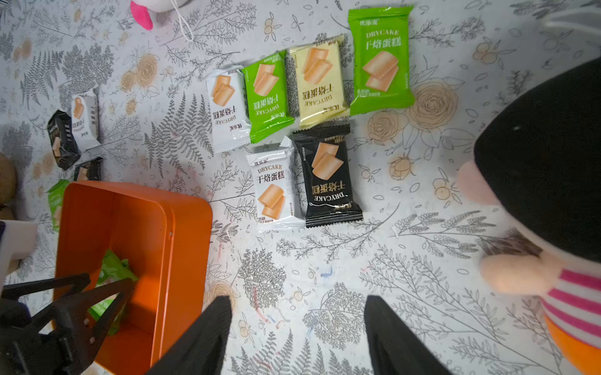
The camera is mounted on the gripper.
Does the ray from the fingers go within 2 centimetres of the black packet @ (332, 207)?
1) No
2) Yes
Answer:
1
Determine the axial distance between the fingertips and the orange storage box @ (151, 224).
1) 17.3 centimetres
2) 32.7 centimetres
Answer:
1
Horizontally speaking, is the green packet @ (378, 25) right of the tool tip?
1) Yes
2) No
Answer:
1
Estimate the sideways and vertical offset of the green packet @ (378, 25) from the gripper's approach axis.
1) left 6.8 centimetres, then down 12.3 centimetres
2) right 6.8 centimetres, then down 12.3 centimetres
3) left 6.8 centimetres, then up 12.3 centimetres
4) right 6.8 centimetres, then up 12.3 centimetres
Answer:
4
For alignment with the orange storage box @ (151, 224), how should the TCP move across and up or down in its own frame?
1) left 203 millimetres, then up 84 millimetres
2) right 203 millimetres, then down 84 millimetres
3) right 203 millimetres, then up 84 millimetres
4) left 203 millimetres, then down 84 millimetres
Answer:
4
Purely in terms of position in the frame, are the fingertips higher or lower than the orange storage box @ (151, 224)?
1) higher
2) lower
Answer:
2
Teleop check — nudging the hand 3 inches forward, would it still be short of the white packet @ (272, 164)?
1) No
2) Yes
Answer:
2
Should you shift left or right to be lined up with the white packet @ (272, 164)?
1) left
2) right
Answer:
1
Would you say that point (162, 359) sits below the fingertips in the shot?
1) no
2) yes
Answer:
2
